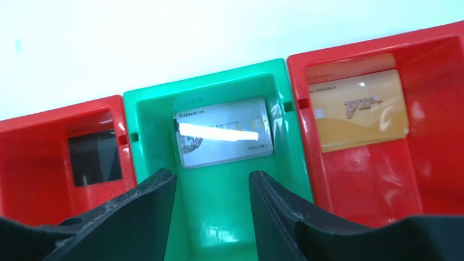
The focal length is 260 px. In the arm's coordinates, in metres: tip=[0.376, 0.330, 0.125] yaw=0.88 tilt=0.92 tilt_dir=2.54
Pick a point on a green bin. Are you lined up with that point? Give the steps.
Green bin: at (211, 260)
Spot straight below the gripper: (226, 167)
Gap right in the image ≈ -0.013 m
Gap up in the image ≈ -0.086 m
Image right, in the arm's axes = (cos(yaw), sin(yaw)) = (cos(0.88), sin(0.88)) = (0.637, 0.771)
Image up, in the arm's axes = (-sin(yaw), cos(yaw)) = (-0.771, 0.637)
Move = gap right × image right + gap up × image up = -0.013 × (0.637, 0.771) + (-0.086) × (-0.771, 0.637) = (0.058, -0.065) m
New position = tip + move = (0.376, 0.330) + (0.058, -0.065) = (0.434, 0.265) m
Length of the move = √(0.058² + (-0.065)²) = 0.087 m
Lined up (within 0.02 m)? 0.087 ≥ 0.02, so no
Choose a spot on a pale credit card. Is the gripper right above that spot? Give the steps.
Pale credit card: at (222, 129)
Spot straight below the gripper: (226, 167)
Gap right in the image ≈ -0.004 m
Gap up in the image ≈ 0.036 m
Image right, in the arm's axes = (cos(yaw), sin(yaw)) = (cos(0.88), sin(0.88)) = (0.637, 0.771)
Image up, in the arm's axes = (-sin(yaw), cos(yaw)) = (-0.771, 0.637)
Move = gap right × image right + gap up × image up = -0.004 × (0.637, 0.771) + 0.036 × (-0.771, 0.637) = (-0.030, 0.020) m
New position = tip + move = (0.376, 0.330) + (-0.030, 0.020) = (0.346, 0.350) m
Length of the move = √((-0.030)² + 0.020²) = 0.036 m
Lined up (within 0.02 m)? 0.036 ≥ 0.02, so no
